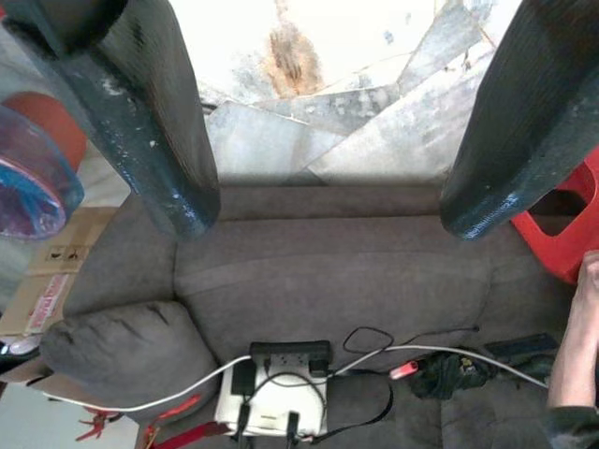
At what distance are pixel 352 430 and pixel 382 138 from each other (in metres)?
0.851

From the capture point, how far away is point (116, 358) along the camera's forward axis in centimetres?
72.3

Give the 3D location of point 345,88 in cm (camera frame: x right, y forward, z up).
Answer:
(10.5, 88.9, 34.2)

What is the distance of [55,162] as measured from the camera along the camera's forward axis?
0.792 metres

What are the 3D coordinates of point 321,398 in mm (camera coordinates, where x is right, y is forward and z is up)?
(51, 986, -455)

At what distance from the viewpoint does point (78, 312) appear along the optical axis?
0.766 m

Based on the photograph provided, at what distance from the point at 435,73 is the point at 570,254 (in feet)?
1.606

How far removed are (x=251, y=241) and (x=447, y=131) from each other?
1.980ft

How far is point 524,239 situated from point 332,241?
446mm

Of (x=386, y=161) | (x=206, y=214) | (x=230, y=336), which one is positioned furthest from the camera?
(x=386, y=161)

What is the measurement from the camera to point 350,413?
3.501ft

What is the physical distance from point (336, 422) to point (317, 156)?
2.483 feet

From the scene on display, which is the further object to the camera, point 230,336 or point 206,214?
point 230,336

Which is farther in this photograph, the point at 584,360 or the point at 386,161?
the point at 386,161

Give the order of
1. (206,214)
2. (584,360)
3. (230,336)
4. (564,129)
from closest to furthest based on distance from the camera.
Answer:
(564,129) < (206,214) < (584,360) < (230,336)

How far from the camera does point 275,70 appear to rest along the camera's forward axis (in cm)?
85.0

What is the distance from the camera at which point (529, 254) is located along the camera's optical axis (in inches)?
32.84

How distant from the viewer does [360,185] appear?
1.138 metres

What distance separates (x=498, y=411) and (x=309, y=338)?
0.684m

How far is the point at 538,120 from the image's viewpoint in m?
0.063

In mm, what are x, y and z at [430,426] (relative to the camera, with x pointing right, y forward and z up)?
(397, 1129, -606)

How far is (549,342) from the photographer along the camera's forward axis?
92.8 centimetres

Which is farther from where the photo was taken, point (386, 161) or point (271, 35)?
point (386, 161)
